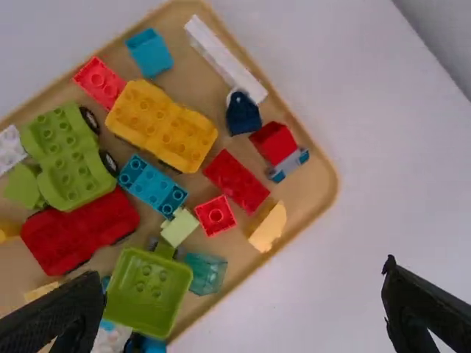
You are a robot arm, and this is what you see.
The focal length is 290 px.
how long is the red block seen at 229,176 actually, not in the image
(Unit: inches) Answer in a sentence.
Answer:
The overall length of the red block seen at 229,176 works out to 2.4 inches.
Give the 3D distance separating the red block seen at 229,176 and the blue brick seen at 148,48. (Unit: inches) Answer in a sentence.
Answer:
A string stretched from the red block seen at 229,176 to the blue brick seen at 148,48 would measure 5.7 inches.
